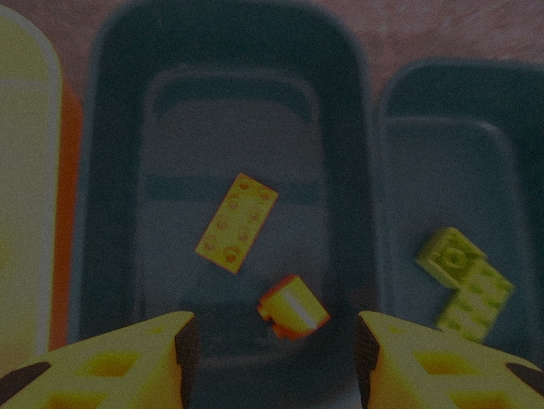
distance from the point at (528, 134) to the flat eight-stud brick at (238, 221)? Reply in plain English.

Measured in 3D, the distance from the point at (528, 134) to the flat eight-stud brick at (238, 221) is 23.9 cm.

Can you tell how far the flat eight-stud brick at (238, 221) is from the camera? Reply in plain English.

In camera coordinates, the flat eight-stud brick at (238, 221) has a depth of 23.2 cm.

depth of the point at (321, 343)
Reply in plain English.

The point at (321, 343) sits 22.3 cm from the camera.

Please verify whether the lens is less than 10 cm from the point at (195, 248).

Nope.

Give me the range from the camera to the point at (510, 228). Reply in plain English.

In camera coordinates, the point at (510, 228) has a depth of 27.2 cm.

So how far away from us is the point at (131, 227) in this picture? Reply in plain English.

The image puts the point at (131, 227) at a depth of 22.6 cm.

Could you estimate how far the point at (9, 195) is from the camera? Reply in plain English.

From the viewpoint of this photo, the point at (9, 195) is 22.3 cm away.

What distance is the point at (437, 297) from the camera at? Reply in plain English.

In camera coordinates, the point at (437, 297) has a depth of 25.2 cm.

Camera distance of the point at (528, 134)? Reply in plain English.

The distance from the camera to the point at (528, 134) comes out to 26.2 cm.

